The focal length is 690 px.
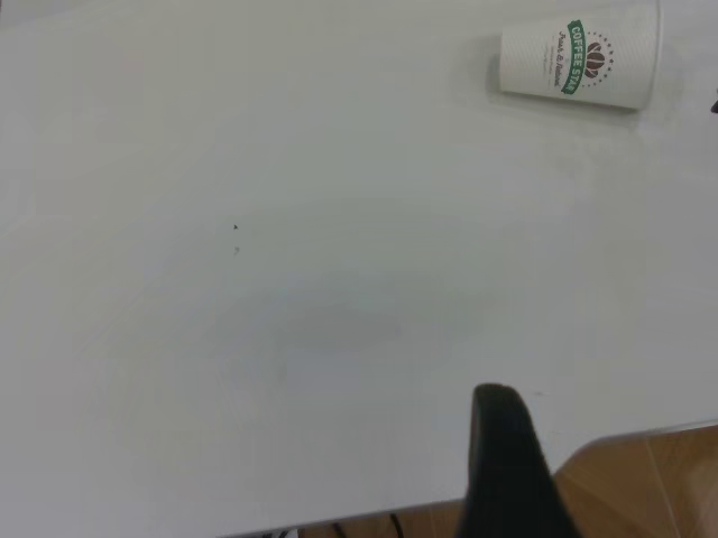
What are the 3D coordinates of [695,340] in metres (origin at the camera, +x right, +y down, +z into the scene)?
(0.231, 0.044, 0.488)

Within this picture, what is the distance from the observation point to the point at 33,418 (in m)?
0.494

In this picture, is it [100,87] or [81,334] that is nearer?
[81,334]

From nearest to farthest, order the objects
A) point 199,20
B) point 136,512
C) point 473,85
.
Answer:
point 136,512 → point 473,85 → point 199,20

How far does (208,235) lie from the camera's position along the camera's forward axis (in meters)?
0.549

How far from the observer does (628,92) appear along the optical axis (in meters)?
0.551

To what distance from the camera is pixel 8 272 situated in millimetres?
546

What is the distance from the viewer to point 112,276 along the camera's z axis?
0.539 m

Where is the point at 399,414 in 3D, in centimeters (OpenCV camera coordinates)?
(2.3, 9.6, 47.8)

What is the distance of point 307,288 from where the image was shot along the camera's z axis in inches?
20.66

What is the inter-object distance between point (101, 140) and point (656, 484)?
1.213m

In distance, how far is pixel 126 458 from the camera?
18.79 inches

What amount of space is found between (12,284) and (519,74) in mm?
441

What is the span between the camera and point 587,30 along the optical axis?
520mm

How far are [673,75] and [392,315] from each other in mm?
323

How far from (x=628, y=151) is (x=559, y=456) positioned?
0.842 ft

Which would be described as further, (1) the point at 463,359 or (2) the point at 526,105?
(2) the point at 526,105

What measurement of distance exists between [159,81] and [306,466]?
1.218 ft

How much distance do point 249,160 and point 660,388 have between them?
1.187 ft

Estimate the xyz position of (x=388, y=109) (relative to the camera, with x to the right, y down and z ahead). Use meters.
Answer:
(0.019, -0.145, 0.593)

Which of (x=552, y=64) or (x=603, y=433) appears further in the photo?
(x=552, y=64)

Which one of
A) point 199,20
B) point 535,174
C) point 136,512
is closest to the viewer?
point 136,512

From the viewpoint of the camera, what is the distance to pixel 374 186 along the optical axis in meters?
0.560
